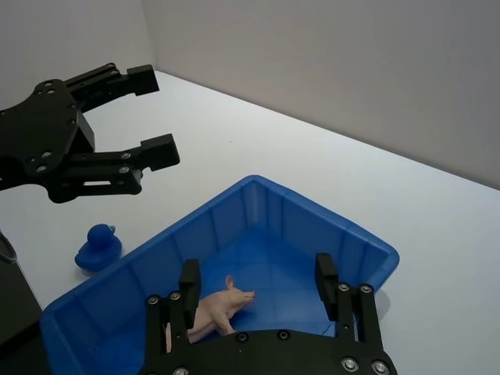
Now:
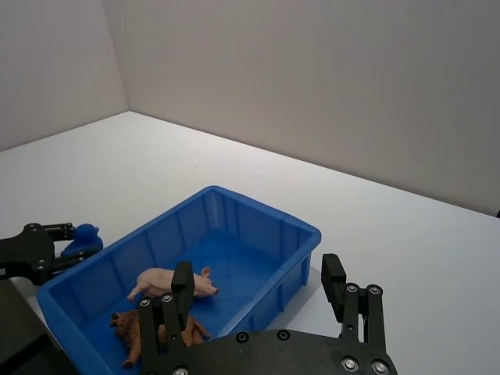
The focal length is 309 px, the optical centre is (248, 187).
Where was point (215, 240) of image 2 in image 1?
[254, 240]
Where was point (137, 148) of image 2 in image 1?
[165, 117]
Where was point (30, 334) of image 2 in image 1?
hidden
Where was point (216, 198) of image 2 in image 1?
[258, 190]
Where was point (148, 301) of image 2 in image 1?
on the gripper
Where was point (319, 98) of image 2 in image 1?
[389, 64]
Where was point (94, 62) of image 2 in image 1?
[120, 14]
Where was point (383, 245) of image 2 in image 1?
[468, 263]
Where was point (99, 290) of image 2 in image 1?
[116, 304]
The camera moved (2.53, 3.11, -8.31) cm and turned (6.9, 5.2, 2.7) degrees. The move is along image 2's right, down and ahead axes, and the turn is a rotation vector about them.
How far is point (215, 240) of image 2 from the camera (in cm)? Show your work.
Match in image 1: (254, 240)
Lens distortion: small
With the camera's turn undone = (254, 240) rotated by (-6.9, -5.2, -2.7) degrees = (229, 280)
Disparity in y = 280 - 240 = 40 px
Pixels from centre = 280 - 187 = 93 px
Depth = (focal length * move down - pixels from centre * move ahead) / disparity = (309 * 3.11 - 93 * (-8.31)) / 40 = (960.99 - (-772.83)) / 40 = 1733.82 / 40 = 43.3 cm
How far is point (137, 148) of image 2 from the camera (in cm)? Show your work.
Match in image 1: (165, 117)
Lens distortion: small
With the camera's turn undone = (165, 117) rotated by (-6.9, -5.2, -2.7) degrees = (134, 158)
Disparity in y = 158 - 148 = 10 px
Pixels from centre = 158 - 187 = -29 px
Depth = (focal length * move down - pixels from centre * move ahead) / disparity = (309 * 3.11 - (-29) * (-8.31)) / 10 = (960.99 - 240.99) / 10 = 720 / 10 = 72.0 cm
